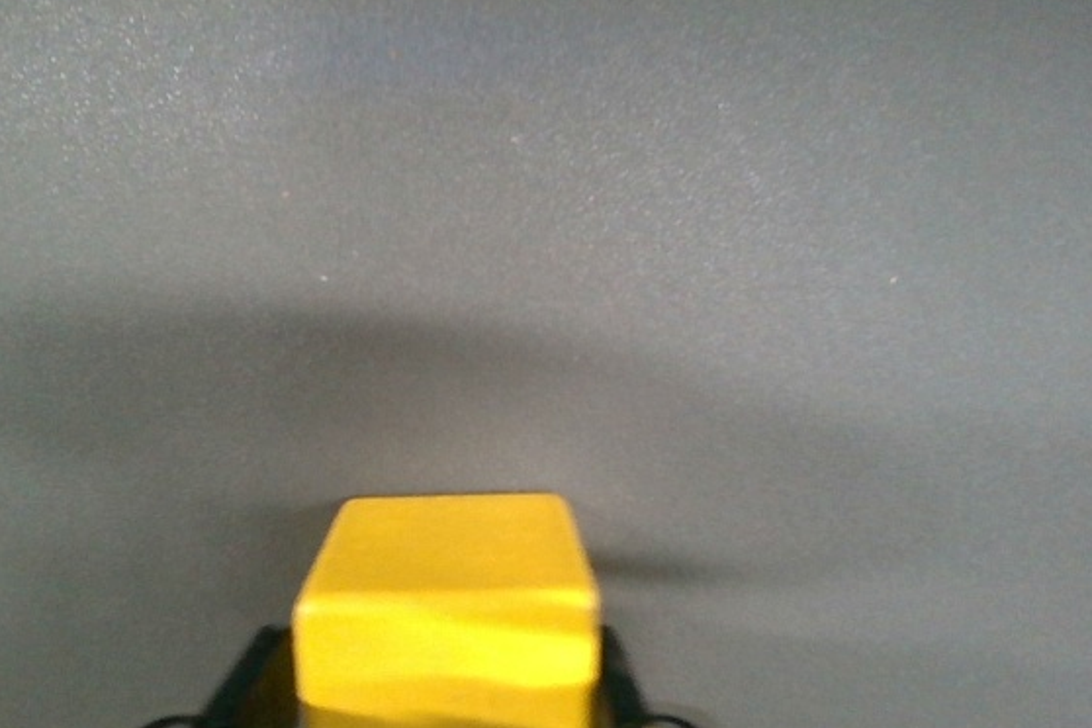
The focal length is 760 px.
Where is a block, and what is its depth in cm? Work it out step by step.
Pixel: (447, 621)
Edges: (296, 673), (598, 669)
Size in pixels = sqrt((598 - 296)**2 + (673 - 669)**2) = 302 px
Real size ~ 5.0 cm
Distance = focal length * real size / size in pixels = 760 * 5.0 / 302 = 12.6 cm
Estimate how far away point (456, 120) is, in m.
0.151
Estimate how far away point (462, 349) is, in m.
0.160
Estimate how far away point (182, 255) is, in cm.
15.5
